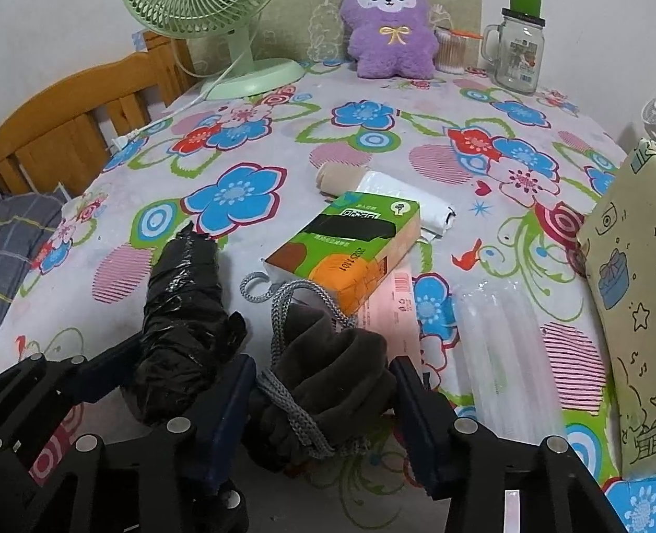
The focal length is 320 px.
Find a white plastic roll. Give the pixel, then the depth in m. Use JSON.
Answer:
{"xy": [431, 208], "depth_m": 0.187}

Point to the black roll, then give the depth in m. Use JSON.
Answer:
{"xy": [184, 301], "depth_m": 0.138}

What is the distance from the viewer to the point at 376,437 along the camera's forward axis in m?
0.122

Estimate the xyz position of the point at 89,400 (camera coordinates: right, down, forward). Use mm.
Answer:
(-108, 59, 106)

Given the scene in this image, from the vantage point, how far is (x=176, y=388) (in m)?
0.105

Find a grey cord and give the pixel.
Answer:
(283, 306)

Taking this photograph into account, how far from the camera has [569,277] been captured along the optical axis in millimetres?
165

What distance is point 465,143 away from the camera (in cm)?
27.4

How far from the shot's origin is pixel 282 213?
0.726 ft

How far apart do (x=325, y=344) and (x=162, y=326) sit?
0.075 metres

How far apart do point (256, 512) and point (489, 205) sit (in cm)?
23.6

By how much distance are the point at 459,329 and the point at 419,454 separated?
9.0 centimetres

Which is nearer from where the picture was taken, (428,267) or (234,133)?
(428,267)

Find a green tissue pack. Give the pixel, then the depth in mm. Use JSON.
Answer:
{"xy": [351, 243], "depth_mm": 152}

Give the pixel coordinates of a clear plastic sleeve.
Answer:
(502, 358)

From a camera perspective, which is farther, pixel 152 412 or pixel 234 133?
pixel 234 133

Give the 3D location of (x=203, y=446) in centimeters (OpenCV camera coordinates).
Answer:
(-3.1, 4.5, 6.7)

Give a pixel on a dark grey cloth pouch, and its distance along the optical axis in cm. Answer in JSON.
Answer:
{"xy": [335, 358], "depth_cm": 11.0}

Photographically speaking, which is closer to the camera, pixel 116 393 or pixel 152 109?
pixel 116 393

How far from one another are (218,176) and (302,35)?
0.418 m

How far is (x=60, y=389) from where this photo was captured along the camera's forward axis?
95mm

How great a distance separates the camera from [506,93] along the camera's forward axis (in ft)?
1.272

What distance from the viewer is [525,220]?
0.201 meters
